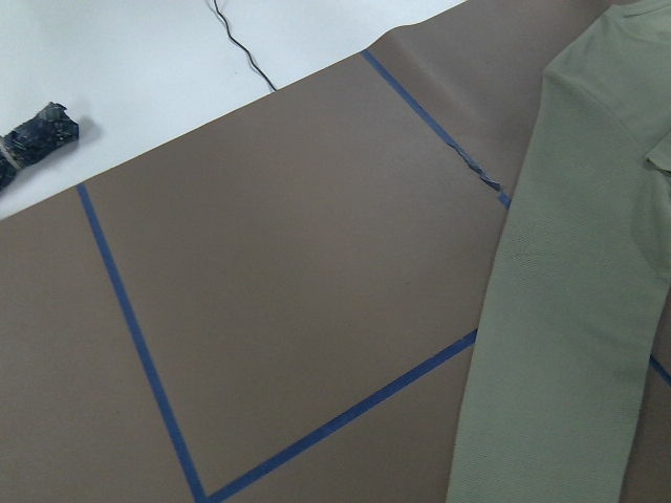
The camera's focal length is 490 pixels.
point [525, 165] z distance from camera:
55.0 centimetres
Distance (point [334, 335], point [318, 158]):
21.9 centimetres
Distance (point [203, 333], point [275, 178]):
19.5 centimetres
depth at point [318, 158]:
57.5 centimetres
depth of point [37, 248]:
54.1 centimetres
